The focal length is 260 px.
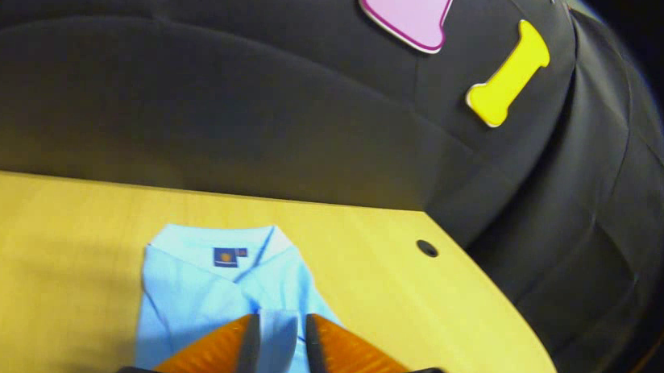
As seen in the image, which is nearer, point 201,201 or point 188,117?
point 188,117

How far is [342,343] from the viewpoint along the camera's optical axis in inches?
3.97

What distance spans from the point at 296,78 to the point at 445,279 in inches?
15.93

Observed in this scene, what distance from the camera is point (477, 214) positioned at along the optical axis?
0.671 metres

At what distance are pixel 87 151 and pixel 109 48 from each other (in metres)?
0.146

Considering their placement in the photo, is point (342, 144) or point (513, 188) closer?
point (342, 144)

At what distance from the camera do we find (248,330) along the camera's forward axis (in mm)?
109

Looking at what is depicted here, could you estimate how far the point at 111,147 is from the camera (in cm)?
21.3

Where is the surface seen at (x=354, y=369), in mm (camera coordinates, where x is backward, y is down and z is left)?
(-77, 79, -13)

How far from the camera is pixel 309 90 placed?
0.876ft

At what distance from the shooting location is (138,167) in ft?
0.824

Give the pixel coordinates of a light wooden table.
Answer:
[36,270]

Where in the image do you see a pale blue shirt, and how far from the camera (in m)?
[205, 293], 0.198 m

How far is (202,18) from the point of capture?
16.0 cm

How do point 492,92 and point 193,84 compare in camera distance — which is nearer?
point 193,84

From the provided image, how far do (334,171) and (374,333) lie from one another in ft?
0.836

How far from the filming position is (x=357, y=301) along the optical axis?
27.4 centimetres

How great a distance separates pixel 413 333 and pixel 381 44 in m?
0.383

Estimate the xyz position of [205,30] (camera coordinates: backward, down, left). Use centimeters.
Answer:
(-17.0, -16.1, 10.2)
